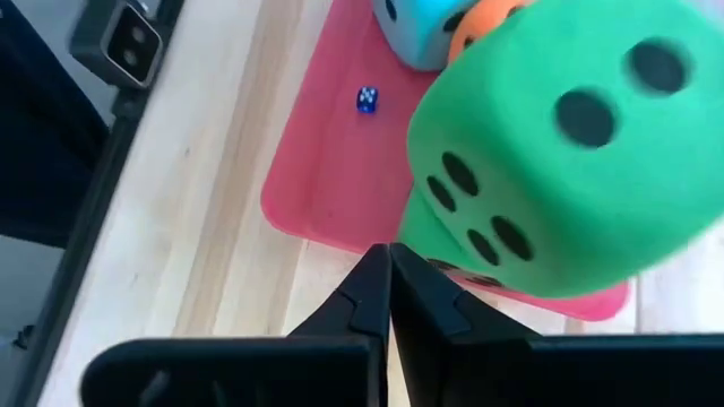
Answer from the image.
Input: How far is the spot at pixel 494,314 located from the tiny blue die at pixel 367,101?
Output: approx. 0.221 m
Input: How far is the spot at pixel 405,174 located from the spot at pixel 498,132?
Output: approx. 0.164 m
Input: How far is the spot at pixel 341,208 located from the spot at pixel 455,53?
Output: approx. 0.125 m
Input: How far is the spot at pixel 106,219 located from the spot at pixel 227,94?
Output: approx. 0.125 m
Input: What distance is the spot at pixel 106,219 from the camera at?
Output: approx. 0.259 m
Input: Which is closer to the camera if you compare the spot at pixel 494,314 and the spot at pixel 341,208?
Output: the spot at pixel 494,314
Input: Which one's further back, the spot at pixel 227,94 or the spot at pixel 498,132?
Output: the spot at pixel 227,94
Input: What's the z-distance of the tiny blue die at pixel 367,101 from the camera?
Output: approx. 0.265 m
